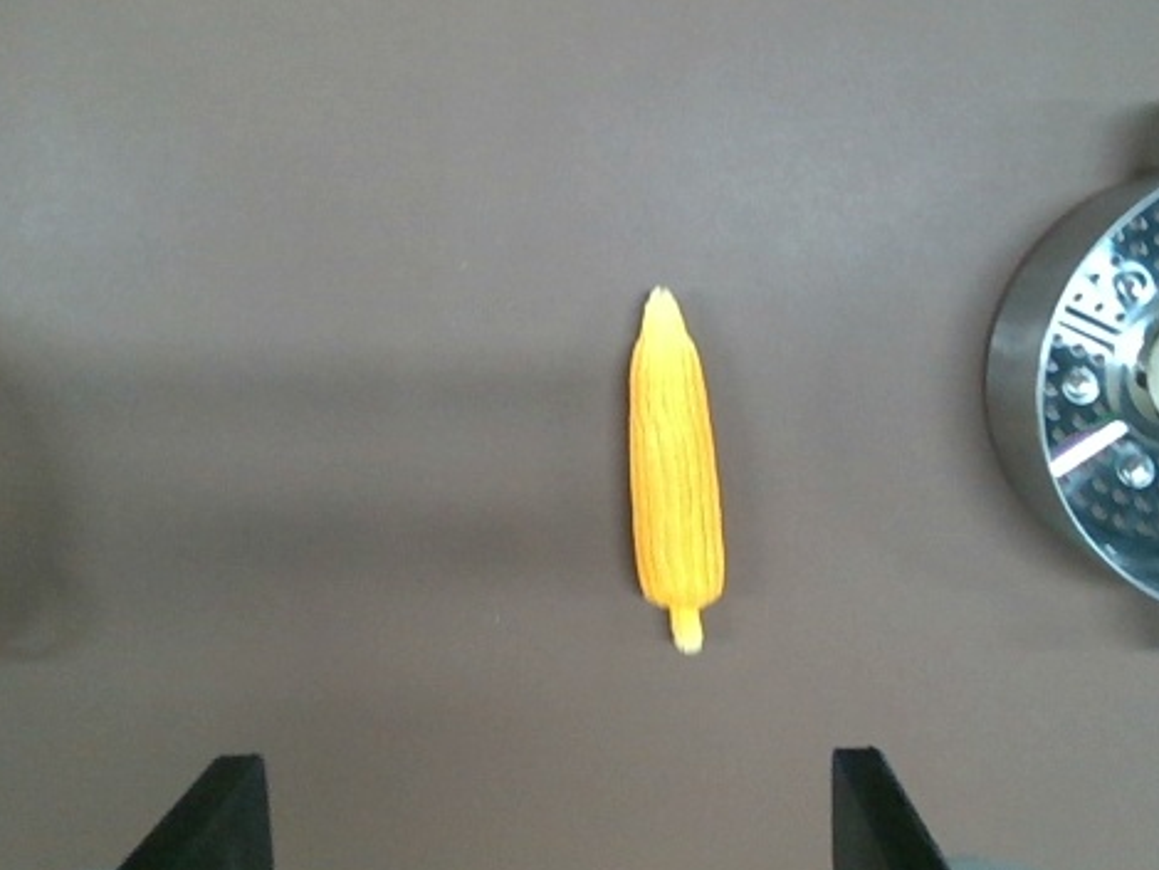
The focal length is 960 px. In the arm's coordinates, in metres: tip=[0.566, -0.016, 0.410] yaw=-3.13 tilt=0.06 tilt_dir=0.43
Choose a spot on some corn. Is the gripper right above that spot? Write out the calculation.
Corn: pixel (678, 542)
Where the gripper would land: (629, 428)
Error right in the image ≈ 0.027 m
Error up in the image ≈ -0.062 m
Image right, in the arm's axes = (cos(yaw), sin(yaw)) = (cos(-3.13), sin(-3.13)) = (-1.000, -0.012)
Image up, in the arm's axes = (-sin(yaw), cos(yaw)) = (0.012, -1.000)
Move = error right × image right + error up × image up = 0.027 × (-1.000, -0.012) + (-0.062) × (0.012, -1.000) = (-0.028, 0.062) m
Goal = tip + move = (0.566, -0.016) + (-0.028, 0.062) = (0.538, 0.046) m
Distance to move = √((-0.028)² + 0.062²) = 0.068 m
Lined up (within 0.02 m)? 0.068 ≥ 0.02, so no
